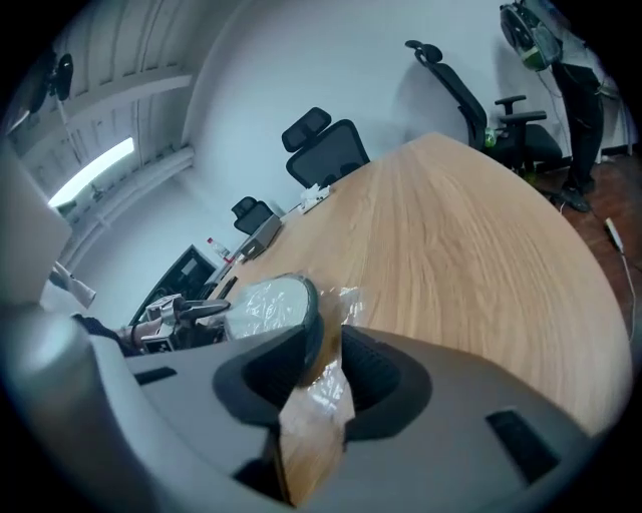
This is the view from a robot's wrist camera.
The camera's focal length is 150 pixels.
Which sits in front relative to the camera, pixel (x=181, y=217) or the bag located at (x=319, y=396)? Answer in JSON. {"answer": "bag located at (x=319, y=396)"}
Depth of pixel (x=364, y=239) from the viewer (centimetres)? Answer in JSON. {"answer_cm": 20.4}
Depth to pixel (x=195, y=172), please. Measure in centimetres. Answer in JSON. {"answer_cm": 205.4}
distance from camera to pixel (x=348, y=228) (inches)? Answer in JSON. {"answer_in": 10.1}
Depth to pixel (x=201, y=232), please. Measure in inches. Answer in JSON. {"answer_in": 91.9}
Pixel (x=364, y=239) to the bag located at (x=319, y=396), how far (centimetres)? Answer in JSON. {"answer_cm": 18.2}
